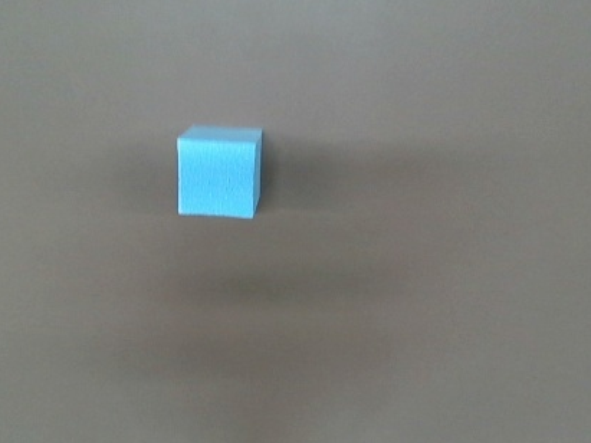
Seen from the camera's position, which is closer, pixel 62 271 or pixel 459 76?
pixel 459 76

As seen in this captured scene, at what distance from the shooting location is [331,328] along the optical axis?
53.6cm

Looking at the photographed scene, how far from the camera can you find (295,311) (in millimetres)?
530

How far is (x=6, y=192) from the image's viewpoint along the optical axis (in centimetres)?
49.4

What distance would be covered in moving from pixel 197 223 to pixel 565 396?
16.13 inches

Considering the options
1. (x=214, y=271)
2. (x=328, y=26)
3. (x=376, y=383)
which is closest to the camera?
(x=328, y=26)

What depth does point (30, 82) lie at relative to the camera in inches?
18.23

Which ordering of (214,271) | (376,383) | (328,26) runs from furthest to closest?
(376,383)
(214,271)
(328,26)

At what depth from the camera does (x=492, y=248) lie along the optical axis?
0.51 meters

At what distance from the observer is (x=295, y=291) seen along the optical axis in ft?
1.72

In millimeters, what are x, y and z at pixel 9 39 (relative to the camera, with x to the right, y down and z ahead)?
(-228, -144, 453)

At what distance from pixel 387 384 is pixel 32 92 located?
1.388ft

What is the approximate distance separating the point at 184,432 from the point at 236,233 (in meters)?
0.24

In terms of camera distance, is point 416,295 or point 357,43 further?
point 416,295

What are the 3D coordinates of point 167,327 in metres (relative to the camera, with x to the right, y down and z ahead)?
(-0.125, 0.104, 0.537)

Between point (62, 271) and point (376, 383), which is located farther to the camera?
point (376, 383)

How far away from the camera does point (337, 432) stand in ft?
1.89

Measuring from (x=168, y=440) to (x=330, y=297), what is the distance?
0.798 ft

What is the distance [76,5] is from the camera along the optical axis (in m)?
0.44

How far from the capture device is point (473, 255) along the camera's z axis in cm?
51.0

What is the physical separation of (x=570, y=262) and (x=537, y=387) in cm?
13.9

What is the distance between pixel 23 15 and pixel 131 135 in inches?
4.73

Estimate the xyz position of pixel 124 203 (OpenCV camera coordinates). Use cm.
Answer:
(-15.2, -1.5, 49.6)
